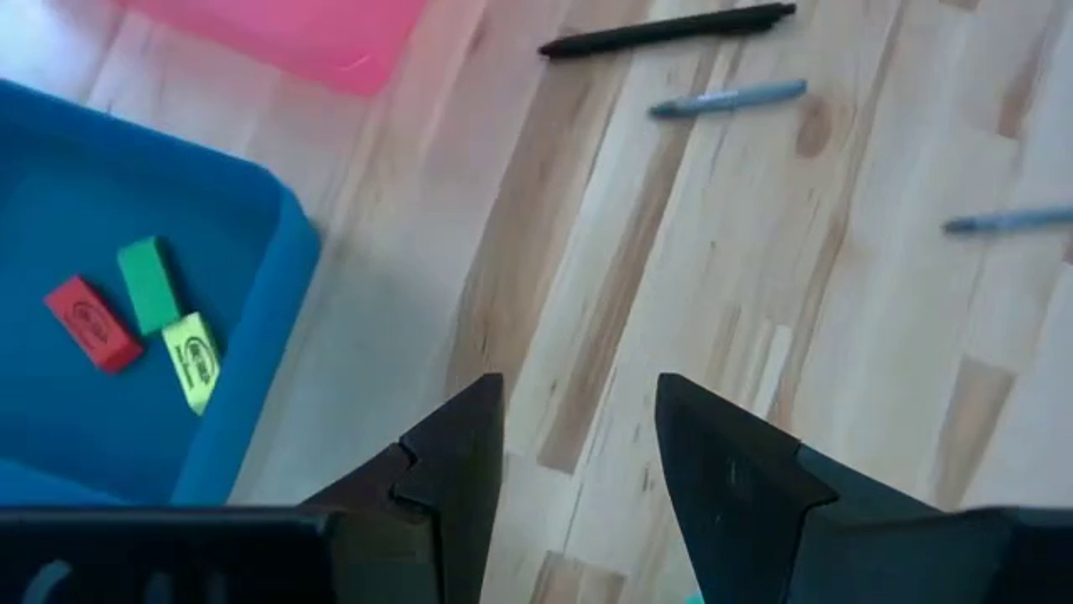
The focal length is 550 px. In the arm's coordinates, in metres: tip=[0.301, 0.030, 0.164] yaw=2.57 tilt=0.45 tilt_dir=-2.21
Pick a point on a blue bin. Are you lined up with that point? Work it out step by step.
Blue bin: at (101, 200)
Going straight down, the gripper lands at: (550, 377)
Offset right in the picture ≈ -0.236 m
Offset up in the picture ≈ 0.093 m
Picture right, in the arm's axes = (cos(yaw), sin(yaw)) = (cos(2.57), sin(2.57)) = (-0.841, 0.541)
Picture up, in the arm's axes = (-sin(yaw), cos(yaw)) = (-0.541, -0.841)
Move = offset right × picture right + offset up × picture up = -0.236 × (-0.841, 0.541) + 0.093 × (-0.541, -0.841) = (0.148, -0.206) m
New position = tip + move = (0.301, 0.030) + (0.148, -0.206) = (0.449, -0.176) m
Length of the move = √(0.148² + (-0.206)²) = 0.254 m
Lined up (within 0.02 m)? 0.254 ≥ 0.02, so no
